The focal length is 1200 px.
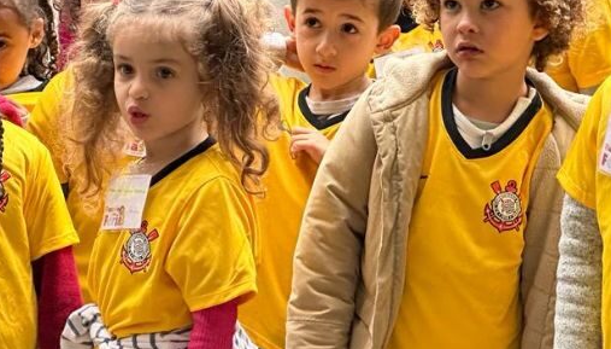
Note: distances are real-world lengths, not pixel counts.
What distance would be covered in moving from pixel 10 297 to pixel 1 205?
17 cm

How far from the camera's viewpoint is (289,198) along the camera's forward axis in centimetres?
253

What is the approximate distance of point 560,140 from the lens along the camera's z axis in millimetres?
2119

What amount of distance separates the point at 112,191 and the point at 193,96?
8.8 inches

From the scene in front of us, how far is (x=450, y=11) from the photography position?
2.15 meters

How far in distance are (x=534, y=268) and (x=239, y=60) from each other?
65 cm

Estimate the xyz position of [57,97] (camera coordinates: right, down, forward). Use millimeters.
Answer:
(-527, -164, 2578)

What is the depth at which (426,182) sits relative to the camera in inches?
82.8

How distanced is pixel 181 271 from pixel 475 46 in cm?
64

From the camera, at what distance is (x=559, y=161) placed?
82.5 inches

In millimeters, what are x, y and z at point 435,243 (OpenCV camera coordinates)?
(226, 119, 2090)

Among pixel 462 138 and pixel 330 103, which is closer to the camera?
pixel 462 138

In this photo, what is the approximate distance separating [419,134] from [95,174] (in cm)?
65

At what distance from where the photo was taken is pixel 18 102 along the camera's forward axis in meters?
2.64

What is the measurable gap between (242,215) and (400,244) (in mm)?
280

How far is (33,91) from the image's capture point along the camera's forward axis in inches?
107

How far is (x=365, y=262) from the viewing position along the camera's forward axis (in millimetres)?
2170

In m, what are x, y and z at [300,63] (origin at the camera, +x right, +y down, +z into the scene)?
(-0.01, -0.24, 2.64)

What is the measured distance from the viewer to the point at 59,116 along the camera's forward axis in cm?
251

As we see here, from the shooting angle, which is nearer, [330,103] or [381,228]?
[381,228]
